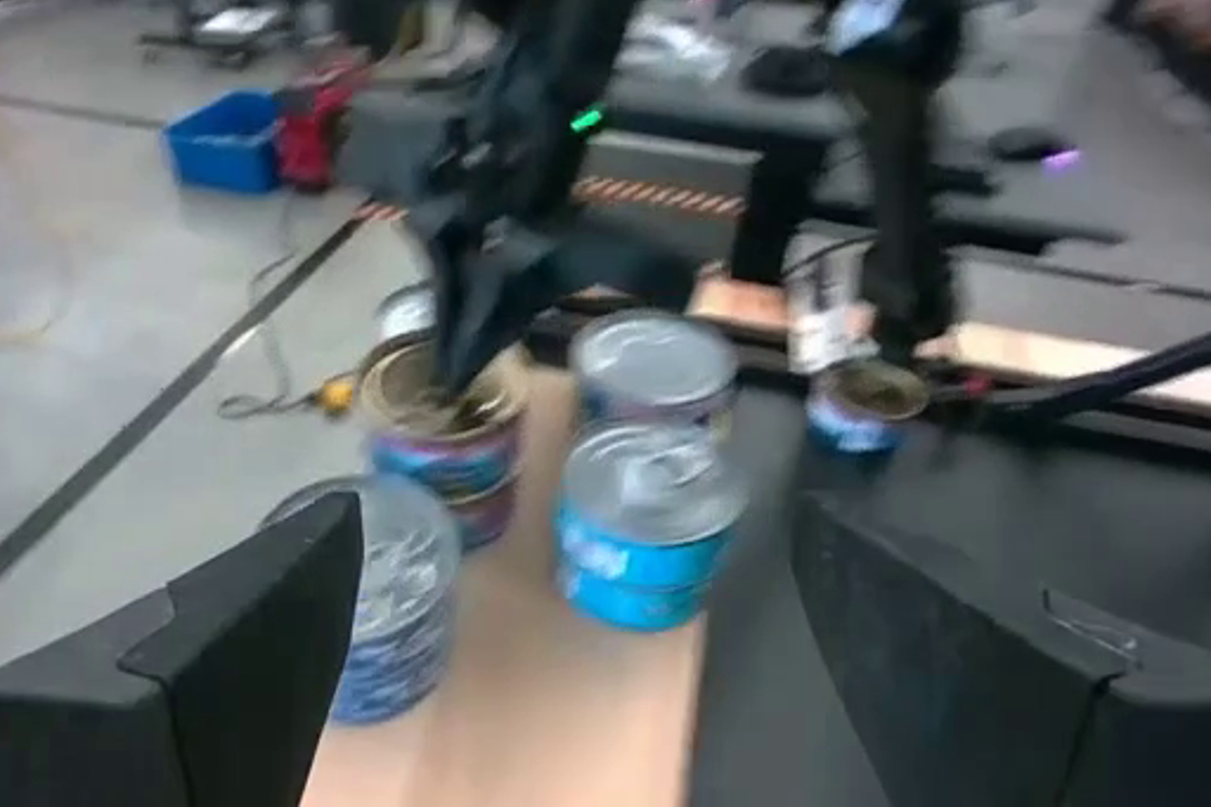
true distance the blue-labelled tin near (653, 491) to the silver-lidded can near (653, 360):
9.8 centimeters
width of the blue-labelled tin near (653, 491):
8.3 centimeters
the blue-labelled tin near (653, 491) z distance from camera:
35.1 centimeters
